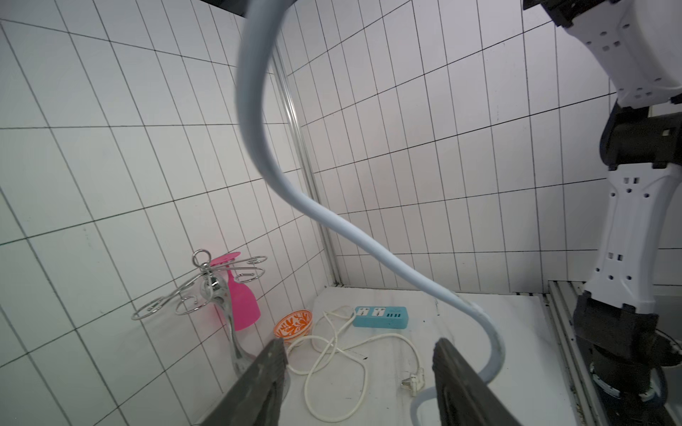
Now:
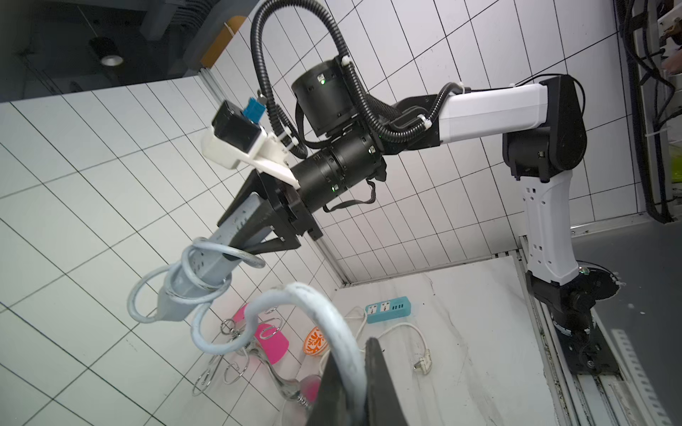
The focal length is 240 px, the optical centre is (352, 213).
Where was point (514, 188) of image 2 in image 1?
[557, 217]
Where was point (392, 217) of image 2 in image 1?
[410, 221]
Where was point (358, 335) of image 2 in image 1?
[338, 335]
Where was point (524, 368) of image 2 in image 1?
[548, 421]
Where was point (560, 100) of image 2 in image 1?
moved
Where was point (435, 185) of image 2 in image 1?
[468, 195]
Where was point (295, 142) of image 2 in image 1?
moved
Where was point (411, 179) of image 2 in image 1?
[443, 182]
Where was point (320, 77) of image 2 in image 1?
moved
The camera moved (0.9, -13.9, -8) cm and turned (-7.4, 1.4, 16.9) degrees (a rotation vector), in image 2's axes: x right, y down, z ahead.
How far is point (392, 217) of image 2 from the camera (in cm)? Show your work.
Match in image 1: (410, 221)
Lens distortion: small
Without the rotation = (410, 221) rotated by (7.4, -1.4, -16.9) degrees = (400, 174)
Parallax in y = 174 − 217 = -43 px
Pixels from centre = 174 − 213 = -39 px
Depth = (focal length × move down − pixels from centre × move ahead) / parallax = (240 × (-13.9) − (-39) × (-8)) / (-43) = (-3336 − 312) / (-43) = -3648 / (-43) = 84.8 cm
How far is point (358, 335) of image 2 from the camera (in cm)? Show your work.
Match in image 1: (338, 335)
Lens distortion: small, but non-square pixels can throw off triangulation
Depth by eye ≈ 75.7 cm
